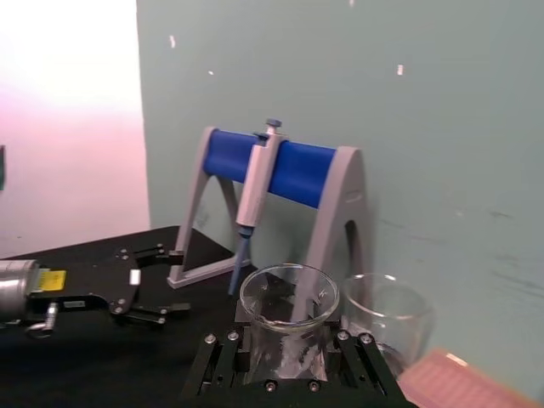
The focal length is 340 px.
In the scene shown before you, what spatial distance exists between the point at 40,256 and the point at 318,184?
24.18 inches

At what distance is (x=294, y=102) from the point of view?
52.0cm

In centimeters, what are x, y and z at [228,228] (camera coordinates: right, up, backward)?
(-9.1, -5.2, -73.1)

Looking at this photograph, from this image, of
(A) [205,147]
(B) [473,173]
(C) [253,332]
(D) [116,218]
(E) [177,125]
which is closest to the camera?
(C) [253,332]

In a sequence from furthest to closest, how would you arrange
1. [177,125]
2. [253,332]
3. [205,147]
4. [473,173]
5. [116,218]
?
[116,218] → [177,125] → [205,147] → [473,173] → [253,332]

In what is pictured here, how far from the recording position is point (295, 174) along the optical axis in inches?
15.73

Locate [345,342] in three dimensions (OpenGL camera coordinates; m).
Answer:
(0.031, -0.058, -0.139)

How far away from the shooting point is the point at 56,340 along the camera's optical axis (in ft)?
1.426

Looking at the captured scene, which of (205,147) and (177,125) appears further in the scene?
(177,125)

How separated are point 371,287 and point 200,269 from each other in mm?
327

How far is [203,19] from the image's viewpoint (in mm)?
672

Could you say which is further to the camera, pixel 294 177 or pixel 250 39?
pixel 250 39

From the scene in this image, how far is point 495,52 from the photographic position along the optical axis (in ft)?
1.013

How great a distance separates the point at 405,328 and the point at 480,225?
0.132 m

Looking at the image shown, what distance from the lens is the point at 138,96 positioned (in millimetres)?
966

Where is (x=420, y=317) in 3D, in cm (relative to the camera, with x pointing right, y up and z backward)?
(15.0, -11.3, -33.2)

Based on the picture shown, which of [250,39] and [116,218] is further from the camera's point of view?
[116,218]

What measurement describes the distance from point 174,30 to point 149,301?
0.609 meters

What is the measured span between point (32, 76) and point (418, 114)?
2.942ft

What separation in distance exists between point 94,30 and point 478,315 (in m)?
1.022

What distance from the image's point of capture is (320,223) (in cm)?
35.8

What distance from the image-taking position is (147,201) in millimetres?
1068

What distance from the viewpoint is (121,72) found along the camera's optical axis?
0.923m
